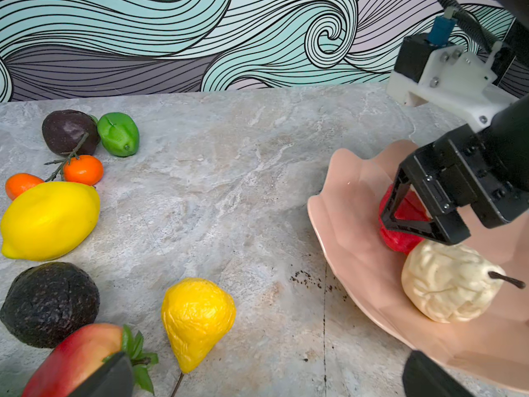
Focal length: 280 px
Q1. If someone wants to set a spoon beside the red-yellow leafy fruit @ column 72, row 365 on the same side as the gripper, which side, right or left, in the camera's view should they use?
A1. Right.

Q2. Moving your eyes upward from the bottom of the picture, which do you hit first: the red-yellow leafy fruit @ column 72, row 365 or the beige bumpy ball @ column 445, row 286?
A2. The red-yellow leafy fruit.

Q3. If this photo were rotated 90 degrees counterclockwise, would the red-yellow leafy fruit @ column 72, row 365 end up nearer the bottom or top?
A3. Bottom.

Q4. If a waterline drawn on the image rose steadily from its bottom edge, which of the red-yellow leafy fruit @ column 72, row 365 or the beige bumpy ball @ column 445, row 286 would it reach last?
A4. The beige bumpy ball.

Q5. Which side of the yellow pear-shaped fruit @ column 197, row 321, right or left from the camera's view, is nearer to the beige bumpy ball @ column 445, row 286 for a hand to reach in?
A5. Right.

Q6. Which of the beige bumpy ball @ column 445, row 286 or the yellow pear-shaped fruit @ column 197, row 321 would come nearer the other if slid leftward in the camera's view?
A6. The beige bumpy ball.

